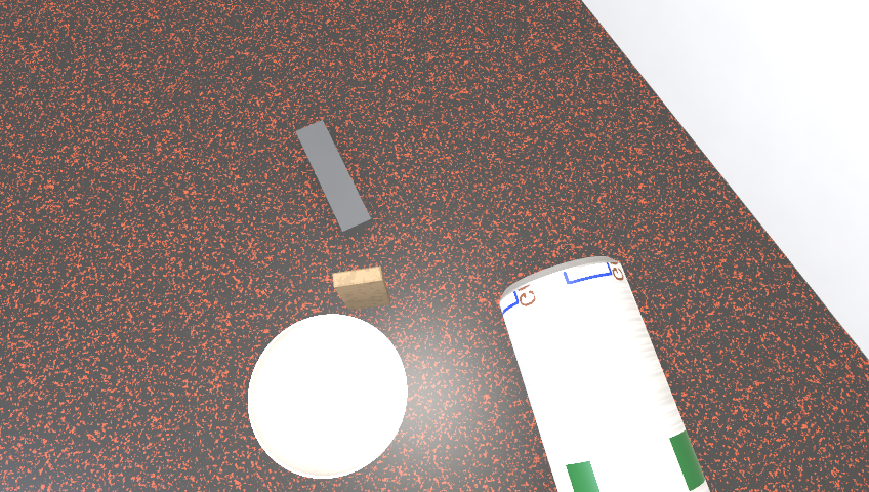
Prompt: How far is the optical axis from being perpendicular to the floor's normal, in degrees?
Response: 71°

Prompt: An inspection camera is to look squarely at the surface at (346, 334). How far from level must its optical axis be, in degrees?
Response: 44°

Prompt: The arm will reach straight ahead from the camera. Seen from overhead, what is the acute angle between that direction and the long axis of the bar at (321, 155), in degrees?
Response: 27°

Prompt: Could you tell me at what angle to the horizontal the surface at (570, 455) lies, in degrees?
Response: 55°

